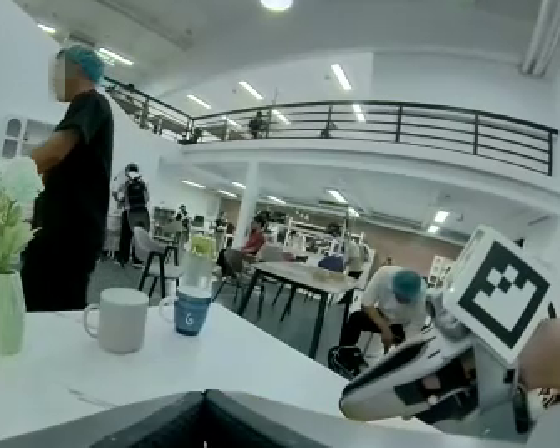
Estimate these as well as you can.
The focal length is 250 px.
(1) Which is the far one, point x=42, y=360 or point x=137, y=152?
Solution: point x=137, y=152
(2) Is point x=300, y=285 nearer to the camera than point x=112, y=398, or the other way round?
Solution: point x=112, y=398
(3) Tell me the distance between the camera and point x=82, y=440. Roughly is fine. Say it as you would aloud.
Solution: four centimetres
(4) Quick one: how much further out is point x=330, y=61 than point x=137, y=425? Roughly is fine. Say it as you would aloud.
Solution: four hundred sixty-six centimetres
(5) What's the as-the-crow-flies distance from point x=112, y=398 to point x=137, y=152? Roughly is fine. Say it as you would aloud.
Solution: four hundred fifty-five centimetres
